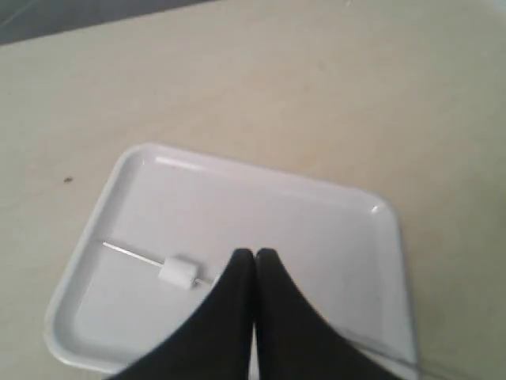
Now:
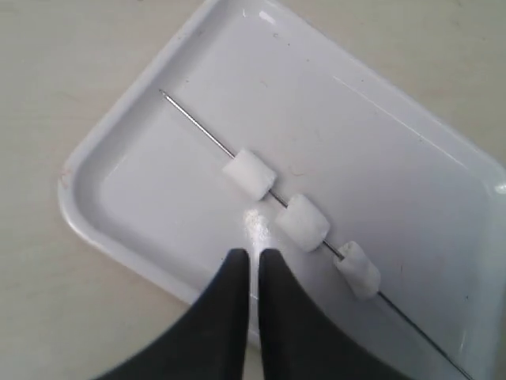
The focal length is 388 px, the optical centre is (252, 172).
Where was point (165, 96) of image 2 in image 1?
[102, 243]
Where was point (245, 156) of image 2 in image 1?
[170, 262]
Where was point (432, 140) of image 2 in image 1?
[311, 194]
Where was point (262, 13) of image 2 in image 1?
[158, 157]
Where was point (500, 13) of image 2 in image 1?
[342, 78]
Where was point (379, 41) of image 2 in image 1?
[252, 139]
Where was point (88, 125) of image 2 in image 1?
[54, 284]
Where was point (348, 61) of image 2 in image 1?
[231, 163]
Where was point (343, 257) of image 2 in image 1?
hidden
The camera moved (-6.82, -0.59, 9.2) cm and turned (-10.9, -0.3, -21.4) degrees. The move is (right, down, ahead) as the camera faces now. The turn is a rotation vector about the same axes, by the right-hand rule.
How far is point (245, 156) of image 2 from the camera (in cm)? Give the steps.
In image 1: (170, 262)
Lens distortion: small
With the camera's turn undone = (170, 262) rotated by (10.9, 0.3, 21.4) degrees = (160, 153)
Disparity in x = 160 − 245 = -85 px
Pixels from centre = 160 − 252 = -92 px
Depth = (focal length × move right − pixels from centre × move ahead) / disparity = (388 × (-6.82) − (-92) × 9.2) / (-85) = (-2646.16 − (-846.4)) / (-85) = -1799.76 / (-85) = 21.2 cm
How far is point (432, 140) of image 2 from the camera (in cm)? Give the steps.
In image 1: (311, 194)
Lens distortion: small
With the camera's turn undone = (311, 194) rotated by (10.9, 0.3, 21.4) degrees = (315, 142)
Disparity in x = 315 − 432 = -117 px
Pixels from centre = 315 − 252 = 63 px
Depth = (focal length × move right − pixels from centre × move ahead) / disparity = (388 × (-6.82) − 63 × 9.2) / (-117) = (-2646.16 − 579.6) / (-117) = -3225.76 / (-117) = 27.6 cm
